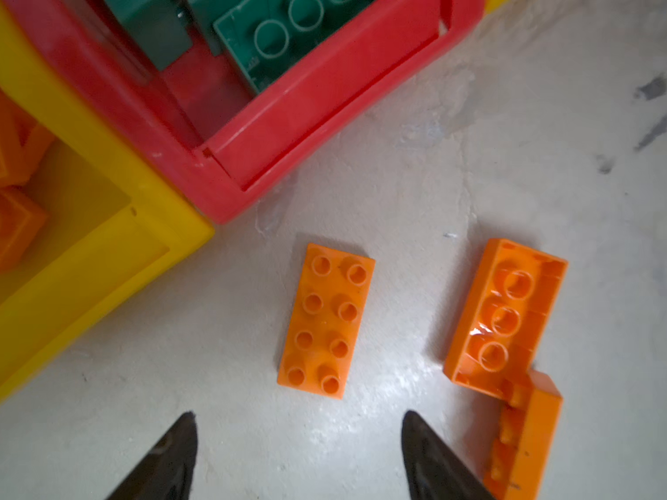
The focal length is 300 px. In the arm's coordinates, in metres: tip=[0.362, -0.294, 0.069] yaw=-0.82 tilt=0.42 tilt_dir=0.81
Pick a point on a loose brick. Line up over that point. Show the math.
Loose brick: at (327, 320)
Going straight down, the gripper lands at: (297, 371)
Offset right in the image ≈ 0.013 m
Offset up in the image ≈ 0.021 m
Image right, in the arm's axes = (cos(yaw), sin(yaw)) = (cos(-0.82), sin(-0.82)) = (0.682, -0.731)
Image up, in the arm's axes = (-sin(yaw), cos(yaw)) = (0.731, 0.682)
Move = offset right × image right + offset up × image up = 0.013 × (0.682, -0.731) + 0.021 × (0.731, 0.682) = (0.024, 0.005) m
Target = tip + move = (0.362, -0.294) + (0.024, 0.005) = (0.386, -0.289) m
Length of the move = √(0.024² + 0.005²) = 0.025 m
Lined up before moving (within 0.02 m)? 0.025 ≥ 0.02, so no
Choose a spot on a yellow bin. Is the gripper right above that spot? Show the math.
Yellow bin: at (98, 137)
Going straight down, the gripper lands at: (297, 371)
Offset right in the image ≈ -0.049 m
Offset up in the image ≈ 0.079 m
Image right, in the arm's axes = (cos(yaw), sin(yaw)) = (cos(-0.82), sin(-0.82)) = (0.682, -0.731)
Image up, in the arm's axes = (-sin(yaw), cos(yaw)) = (0.731, 0.682)
Move = offset right × image right + offset up × image up = -0.049 × (0.682, -0.731) + 0.079 × (0.731, 0.682) = (0.024, 0.090) m
Target = tip + move = (0.362, -0.294) + (0.024, 0.090) = (0.386, -0.204) m
Length of the move = √(0.024² + 0.090²) = 0.093 m
Lined up (within 0.02 m)? 0.093 ≥ 0.02, so no
